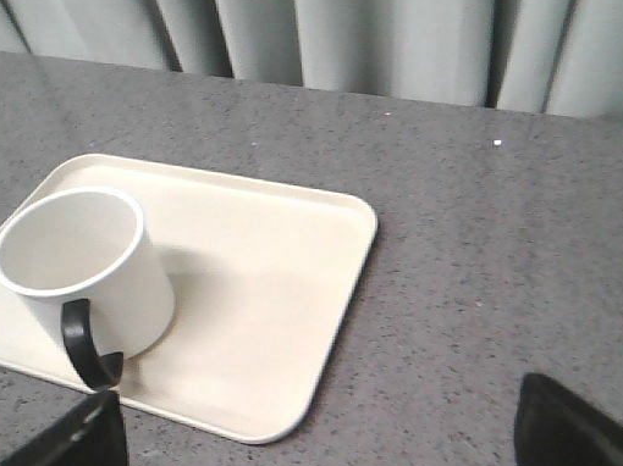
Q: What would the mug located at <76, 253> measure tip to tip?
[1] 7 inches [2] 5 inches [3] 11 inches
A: [2] 5 inches
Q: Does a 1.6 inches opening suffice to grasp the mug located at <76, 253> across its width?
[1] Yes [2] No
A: [2] No
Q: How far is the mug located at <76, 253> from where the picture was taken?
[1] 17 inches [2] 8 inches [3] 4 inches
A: [1] 17 inches
